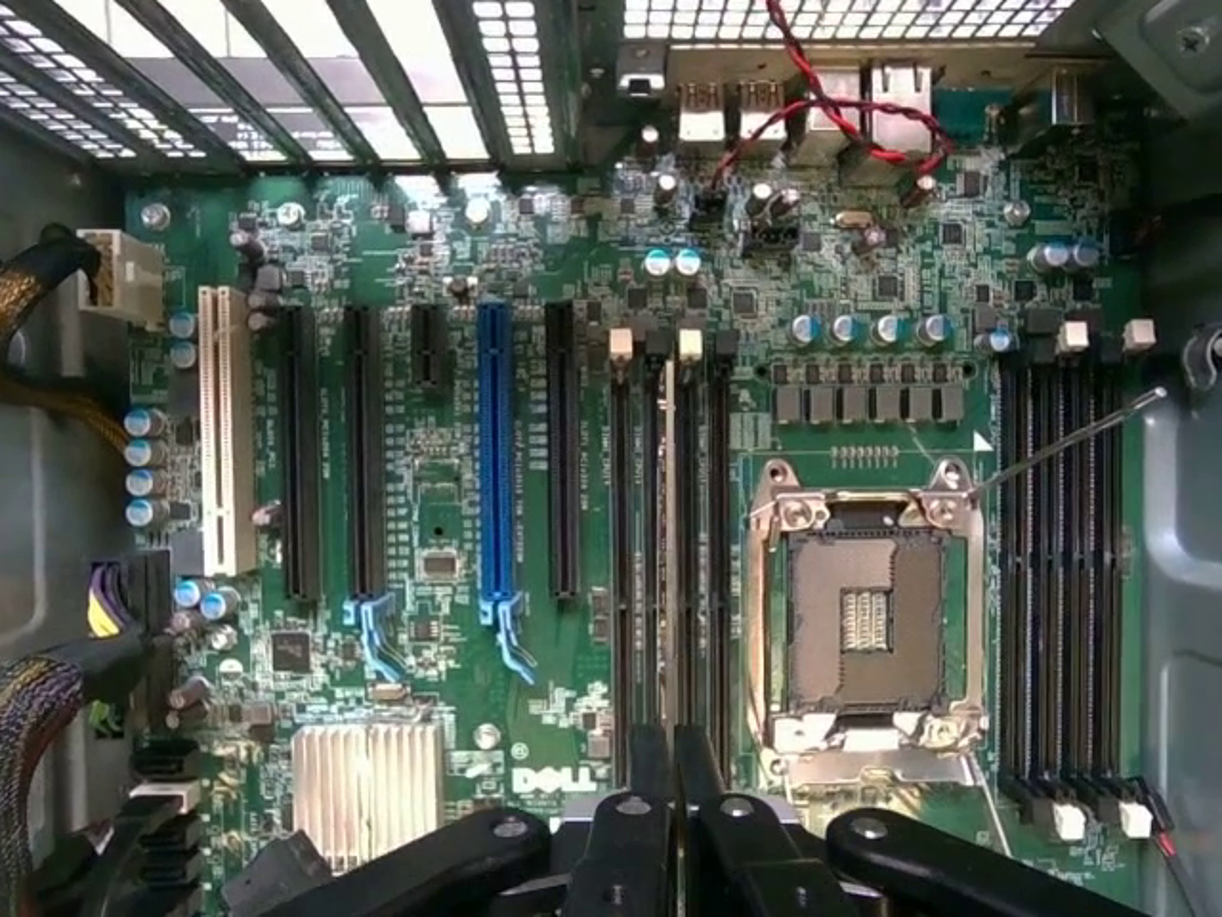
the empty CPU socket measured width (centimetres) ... 4.8
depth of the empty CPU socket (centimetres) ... 24.0
